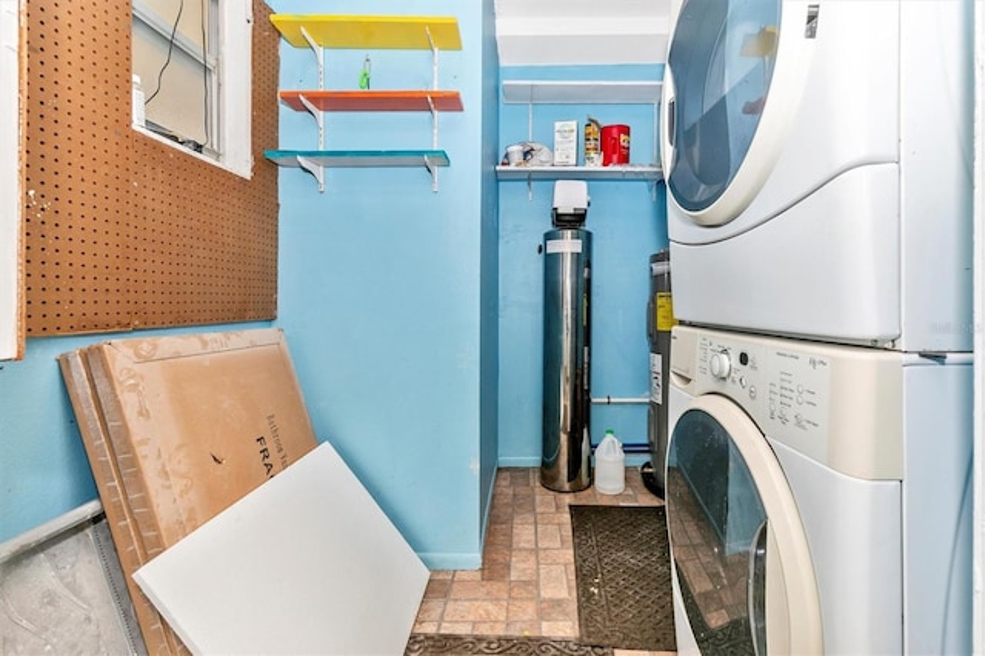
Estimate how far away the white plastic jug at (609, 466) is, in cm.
241.8
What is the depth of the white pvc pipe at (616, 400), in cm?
278.5
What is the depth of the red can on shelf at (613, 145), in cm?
253.1
